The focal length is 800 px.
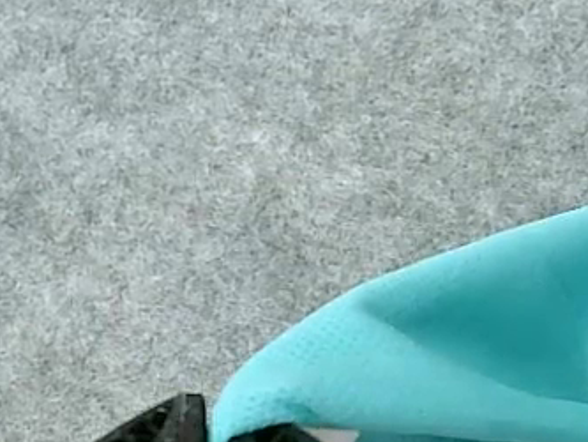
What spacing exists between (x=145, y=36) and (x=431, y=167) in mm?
100

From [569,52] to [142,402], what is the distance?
144 millimetres

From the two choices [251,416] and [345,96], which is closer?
[251,416]

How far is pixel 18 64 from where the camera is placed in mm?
263

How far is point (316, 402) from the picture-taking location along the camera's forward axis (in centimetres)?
13.1

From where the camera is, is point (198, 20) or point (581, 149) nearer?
point (581, 149)

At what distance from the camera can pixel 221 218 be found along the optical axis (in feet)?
0.74

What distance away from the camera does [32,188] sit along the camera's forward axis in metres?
0.25

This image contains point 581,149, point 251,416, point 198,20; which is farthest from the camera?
point 198,20

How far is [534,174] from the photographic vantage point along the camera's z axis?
20.4 centimetres

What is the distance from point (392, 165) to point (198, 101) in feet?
0.20

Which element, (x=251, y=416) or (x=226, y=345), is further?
(x=226, y=345)

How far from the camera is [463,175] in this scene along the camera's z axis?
0.21 meters

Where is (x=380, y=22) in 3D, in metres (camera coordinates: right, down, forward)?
(0.024, -0.054, 0.229)

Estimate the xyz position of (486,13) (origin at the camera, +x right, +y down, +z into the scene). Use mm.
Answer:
(50, -54, 221)

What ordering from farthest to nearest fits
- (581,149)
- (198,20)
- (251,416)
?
(198,20) > (581,149) > (251,416)

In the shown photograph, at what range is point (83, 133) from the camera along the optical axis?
24.8 cm

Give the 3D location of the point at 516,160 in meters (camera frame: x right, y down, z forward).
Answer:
(0.055, -0.015, 0.207)

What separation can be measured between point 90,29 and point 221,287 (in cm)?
9.8

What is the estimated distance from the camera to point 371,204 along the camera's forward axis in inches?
8.41

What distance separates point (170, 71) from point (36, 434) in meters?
0.11

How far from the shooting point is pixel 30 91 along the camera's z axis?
0.26 metres

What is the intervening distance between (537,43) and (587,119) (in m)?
0.03
